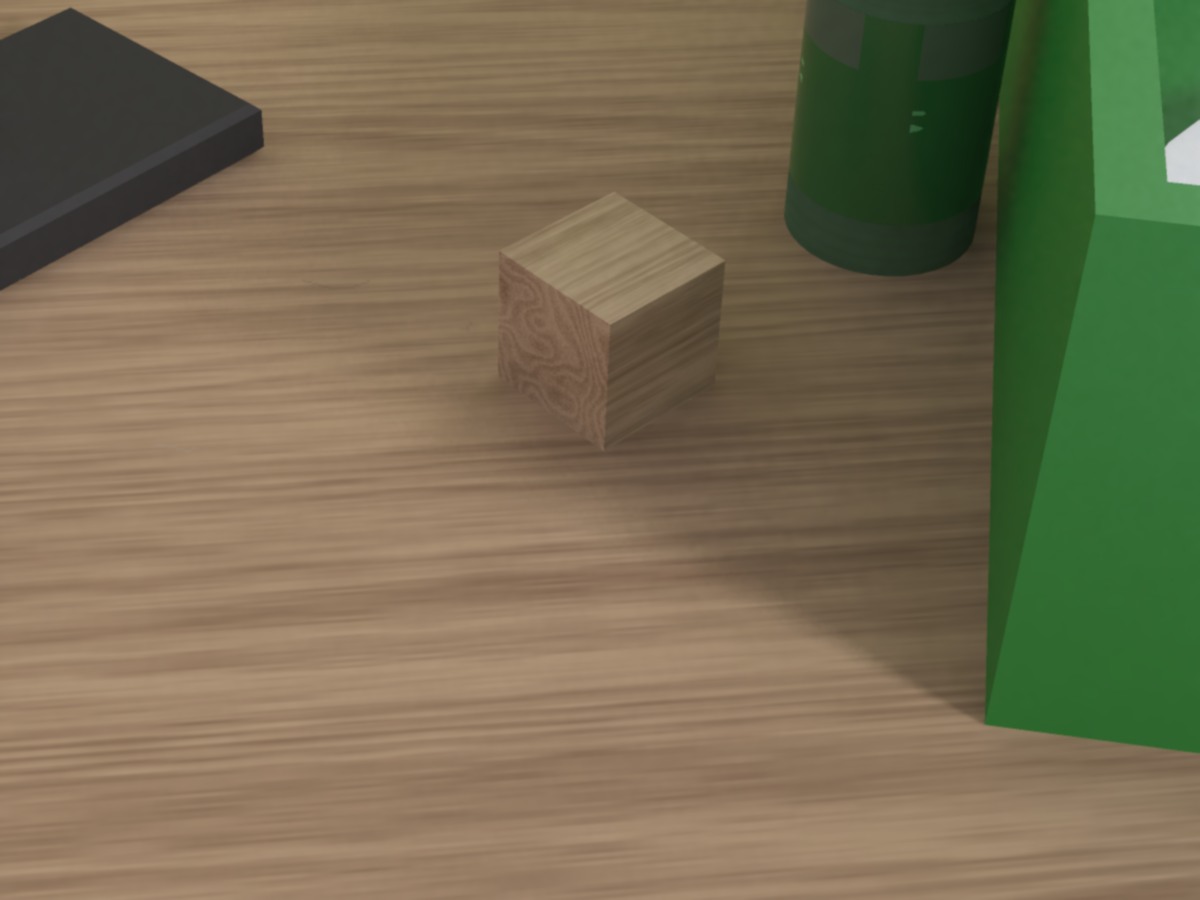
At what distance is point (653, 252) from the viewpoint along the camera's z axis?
19.30 inches

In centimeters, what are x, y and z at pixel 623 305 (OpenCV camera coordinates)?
(0.5, -3.1, 47.5)

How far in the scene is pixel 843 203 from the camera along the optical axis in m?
0.536

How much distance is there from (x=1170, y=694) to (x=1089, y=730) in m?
0.018

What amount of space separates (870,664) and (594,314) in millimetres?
94

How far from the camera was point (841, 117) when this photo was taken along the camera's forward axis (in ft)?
1.715

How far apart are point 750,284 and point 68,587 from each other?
0.182 m

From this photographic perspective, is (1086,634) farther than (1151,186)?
Yes

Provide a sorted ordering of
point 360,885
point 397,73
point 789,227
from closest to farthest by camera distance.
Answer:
1. point 360,885
2. point 789,227
3. point 397,73

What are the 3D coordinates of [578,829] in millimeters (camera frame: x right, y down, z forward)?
(-4, 70, 412)

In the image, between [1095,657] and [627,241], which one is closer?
[1095,657]

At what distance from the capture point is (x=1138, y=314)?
1.207 feet

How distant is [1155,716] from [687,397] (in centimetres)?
13.3

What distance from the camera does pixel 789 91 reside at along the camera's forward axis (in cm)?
60.9

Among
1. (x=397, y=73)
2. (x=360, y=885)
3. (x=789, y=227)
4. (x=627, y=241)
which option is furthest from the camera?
(x=397, y=73)

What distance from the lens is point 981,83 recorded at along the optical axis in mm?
517

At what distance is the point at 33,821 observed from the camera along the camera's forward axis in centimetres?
40.9

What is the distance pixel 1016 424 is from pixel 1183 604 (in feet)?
0.184

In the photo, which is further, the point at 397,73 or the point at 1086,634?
the point at 397,73

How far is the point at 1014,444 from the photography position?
44.5cm

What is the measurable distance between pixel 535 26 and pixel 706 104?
0.061 metres

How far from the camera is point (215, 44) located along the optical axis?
617 millimetres

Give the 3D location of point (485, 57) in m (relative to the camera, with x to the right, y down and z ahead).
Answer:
(-0.032, -0.108, 0.617)
